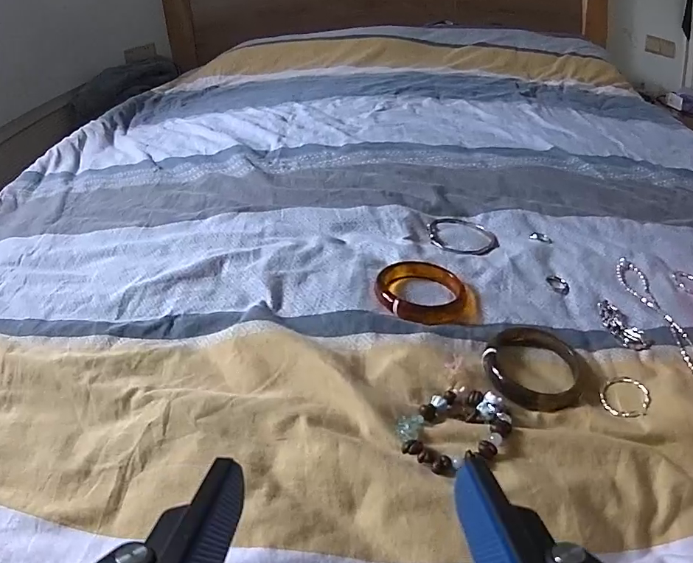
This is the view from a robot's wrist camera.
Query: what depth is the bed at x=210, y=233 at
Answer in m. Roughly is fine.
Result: 0.48
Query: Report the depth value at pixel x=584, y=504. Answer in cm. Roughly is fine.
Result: 20
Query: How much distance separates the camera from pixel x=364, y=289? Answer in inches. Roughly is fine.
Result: 15
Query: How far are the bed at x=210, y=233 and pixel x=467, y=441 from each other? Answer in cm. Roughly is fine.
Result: 35
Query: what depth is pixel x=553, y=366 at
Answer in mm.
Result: 299
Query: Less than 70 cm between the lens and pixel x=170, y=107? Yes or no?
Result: no
